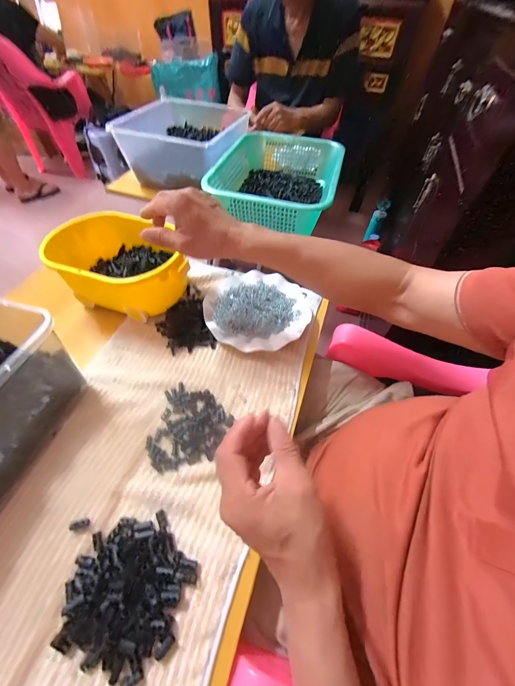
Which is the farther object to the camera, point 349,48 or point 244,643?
point 349,48

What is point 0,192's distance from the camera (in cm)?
166.4

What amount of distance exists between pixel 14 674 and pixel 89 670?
0.07m

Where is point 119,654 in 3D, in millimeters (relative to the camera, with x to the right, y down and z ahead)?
(-125, 284, 241)

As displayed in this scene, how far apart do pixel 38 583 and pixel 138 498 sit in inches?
4.61

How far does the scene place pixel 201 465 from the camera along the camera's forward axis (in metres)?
0.34

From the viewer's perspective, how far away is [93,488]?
1.065ft

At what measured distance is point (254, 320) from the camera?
1.532ft

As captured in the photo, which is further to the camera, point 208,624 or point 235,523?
point 208,624

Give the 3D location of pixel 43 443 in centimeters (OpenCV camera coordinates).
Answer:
(-26.9, 12.6, 33.2)

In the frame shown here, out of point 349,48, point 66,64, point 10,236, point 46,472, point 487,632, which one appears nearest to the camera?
point 487,632

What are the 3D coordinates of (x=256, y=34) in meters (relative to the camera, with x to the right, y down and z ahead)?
(-0.005, -1.173, 1.004)

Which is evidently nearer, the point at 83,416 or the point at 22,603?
the point at 22,603

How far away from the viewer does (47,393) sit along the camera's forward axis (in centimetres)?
32.9

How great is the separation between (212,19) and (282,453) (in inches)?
74.18

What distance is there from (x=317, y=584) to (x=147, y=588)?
0.18m

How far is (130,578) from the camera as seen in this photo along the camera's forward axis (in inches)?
10.34

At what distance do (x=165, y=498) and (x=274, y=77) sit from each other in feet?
4.87

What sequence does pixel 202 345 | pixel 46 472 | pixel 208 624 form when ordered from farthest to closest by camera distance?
pixel 202 345
pixel 46 472
pixel 208 624

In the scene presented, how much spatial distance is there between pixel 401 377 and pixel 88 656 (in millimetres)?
519

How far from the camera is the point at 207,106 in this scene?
0.79 meters

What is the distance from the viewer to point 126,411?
37.9cm

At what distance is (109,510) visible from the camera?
310 millimetres
